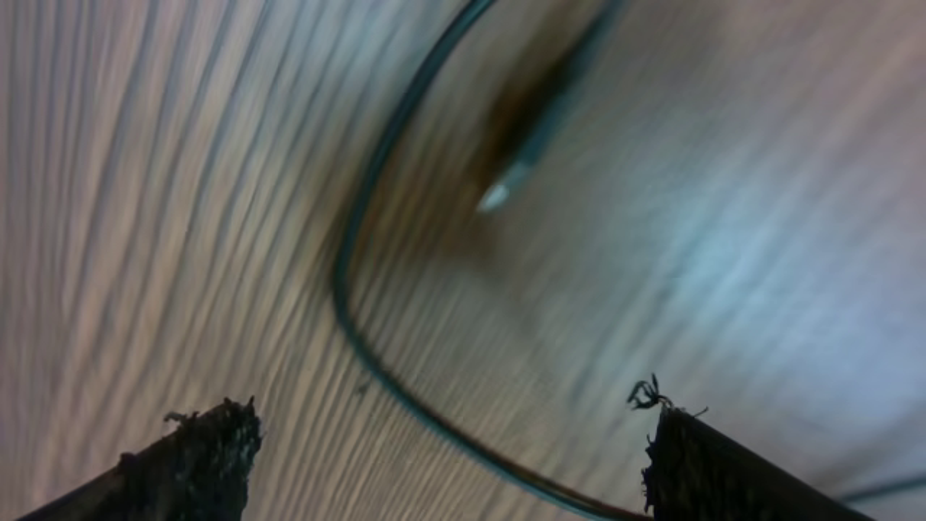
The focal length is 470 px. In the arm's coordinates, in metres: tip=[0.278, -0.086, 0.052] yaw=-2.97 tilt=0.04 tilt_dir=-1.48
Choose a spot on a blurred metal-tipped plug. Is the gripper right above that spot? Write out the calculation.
Blurred metal-tipped plug: at (499, 190)
Going straight down, the gripper lands at: (458, 297)
Gap right in the picture ≈ 0.012 m
Gap up in the picture ≈ 0.034 m
Picture right, in the arm's axes = (cos(yaw), sin(yaw)) = (cos(-2.97), sin(-2.97)) = (-0.985, -0.171)
Picture up, in the arm's axes = (-sin(yaw), cos(yaw)) = (0.171, -0.985)
Move = gap right × picture right + gap up × picture up = 0.012 × (-0.985, -0.171) + 0.034 × (0.171, -0.985) = (-0.006, -0.036) m
Target = tip + move = (0.278, -0.086) + (-0.006, -0.036) = (0.272, -0.122) m
Length of the move = √((-0.006)² + (-0.036)²) = 0.036 m
Lined up (within 0.02 m)? 0.036 ≥ 0.02, so no
